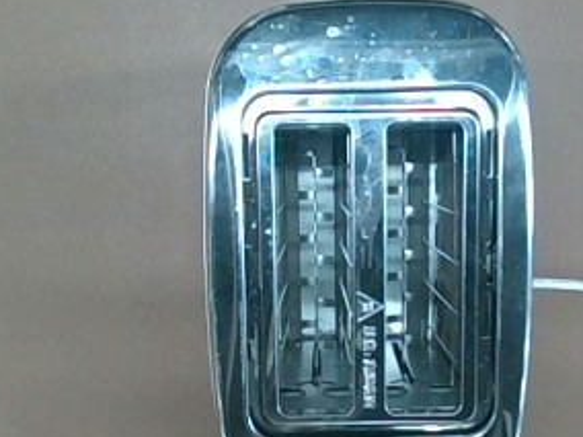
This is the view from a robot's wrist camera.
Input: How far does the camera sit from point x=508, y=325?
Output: 37.7 cm.
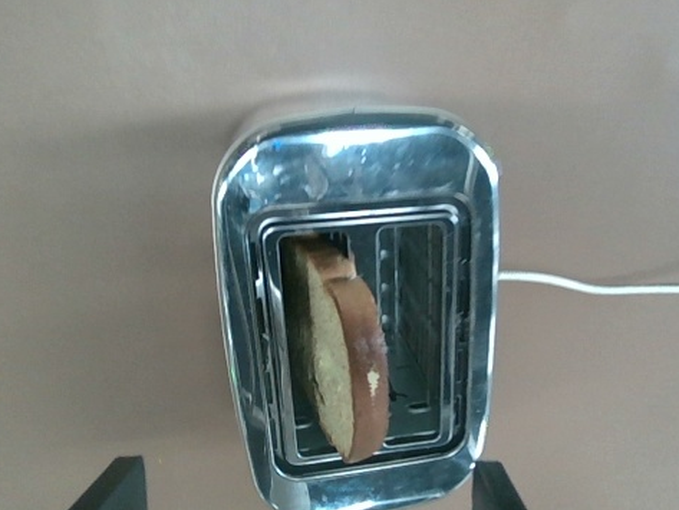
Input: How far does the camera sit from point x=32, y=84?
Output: 41.5 cm.
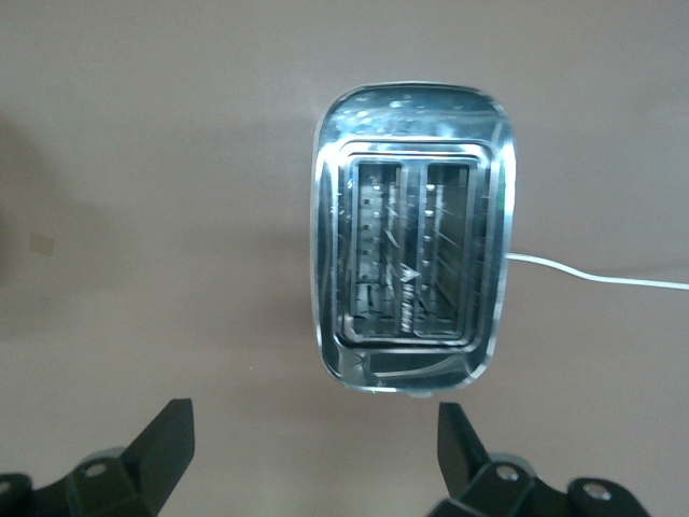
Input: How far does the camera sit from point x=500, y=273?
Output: 33.6 cm.
